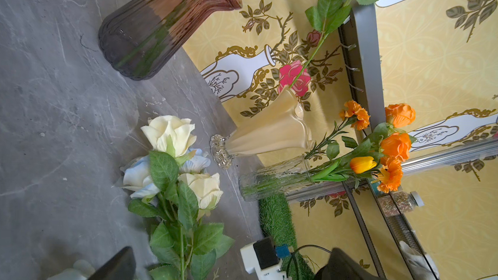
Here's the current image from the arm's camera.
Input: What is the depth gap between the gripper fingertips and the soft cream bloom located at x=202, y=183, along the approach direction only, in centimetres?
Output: 18.1cm
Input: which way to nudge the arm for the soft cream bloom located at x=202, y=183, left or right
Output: Left
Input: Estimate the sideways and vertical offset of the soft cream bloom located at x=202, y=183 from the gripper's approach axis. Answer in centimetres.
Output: Left: 3.9cm and down: 9.3cm
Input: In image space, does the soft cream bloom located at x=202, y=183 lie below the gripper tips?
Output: No
